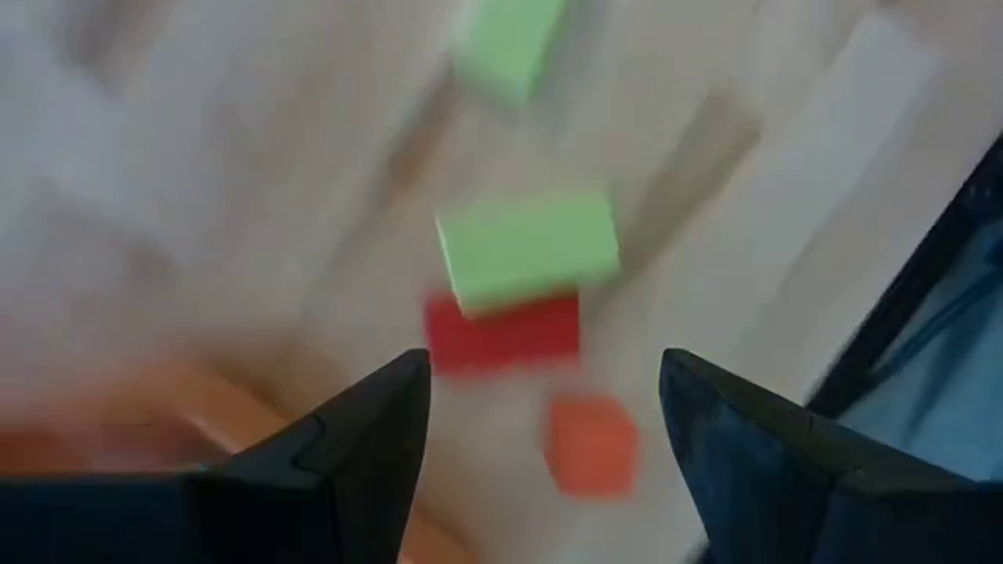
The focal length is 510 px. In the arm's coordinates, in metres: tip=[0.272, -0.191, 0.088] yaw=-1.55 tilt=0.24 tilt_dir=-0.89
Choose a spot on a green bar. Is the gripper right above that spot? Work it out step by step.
Green bar: pixel (525, 248)
Spot straight below the gripper: (494, 299)
Gap right in the image ≈ 0.011 m
Gap up in the image ≈ 0.019 m
Image right, in the arm's axes = (cos(yaw), sin(yaw)) = (cos(-1.55), sin(-1.55)) = (0.021, -1.000)
Image up, in the arm's axes = (-sin(yaw), cos(yaw)) = (1.000, 0.021)
Move = gap right × image right + gap up × image up = 0.011 × (0.021, -1.000) + 0.019 × (1.000, 0.021) = (0.019, -0.011) m
New position = tip + move = (0.272, -0.191) + (0.019, -0.011) = (0.291, -0.202) m
Distance to move = √(0.019² + (-0.011)²) = 0.022 m
Lined up (within 0.02 m)? 0.022 ≥ 0.02, so no
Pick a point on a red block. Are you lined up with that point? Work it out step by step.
Red block: pixel (502, 332)
Spot straight below the gripper: (494, 299)
Gap right in the image ≈ 0.006 m
Gap up in the image ≈ -0.017 m
Image right, in the arm's axes = (cos(yaw), sin(yaw)) = (cos(-1.55), sin(-1.55)) = (0.021, -1.000)
Image up, in the arm's axes = (-sin(yaw), cos(yaw)) = (1.000, 0.021)
Move = gap right × image right + gap up × image up = 0.006 × (0.021, -1.000) + (-0.017) × (1.000, 0.021) = (-0.017, -0.006) m
New position = tip + move = (0.272, -0.191) + (-0.017, -0.006) = (0.255, -0.197) m
Distance to move = √((-0.017)² + (-0.006)²) = 0.018 m
Lined up (within 0.02 m)? 0.018 < 0.02, so yes
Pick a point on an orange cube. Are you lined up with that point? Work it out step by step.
Orange cube: pixel (593, 444)
Spot straight below the gripper: (494, 299)
Gap right in the image ≈ 0.039 m
Gap up in the image ≈ -0.060 m
Image right, in the arm's axes = (cos(yaw), sin(yaw)) = (cos(-1.55), sin(-1.55)) = (0.021, -1.000)
Image up, in the arm's axes = (-sin(yaw), cos(yaw)) = (1.000, 0.021)
Move = gap right × image right + gap up × image up = 0.039 × (0.021, -1.000) + (-0.060) × (1.000, 0.021) = (-0.059, -0.040) m
New position = tip + move = (0.272, -0.191) + (-0.059, -0.040) = (0.213, -0.231) m
Distance to move = √((-0.059)² + (-0.040)²) = 0.071 m
Lined up (within 0.02 m)? 0.071 ≥ 0.02, so no
